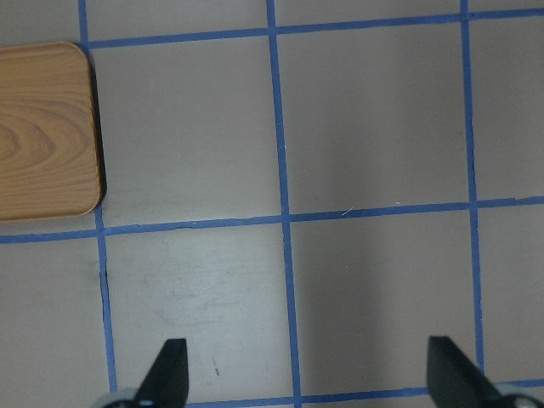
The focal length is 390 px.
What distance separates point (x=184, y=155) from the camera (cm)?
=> 50.8
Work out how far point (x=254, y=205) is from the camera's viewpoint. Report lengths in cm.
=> 50.9
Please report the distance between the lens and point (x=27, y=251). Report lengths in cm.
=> 51.4
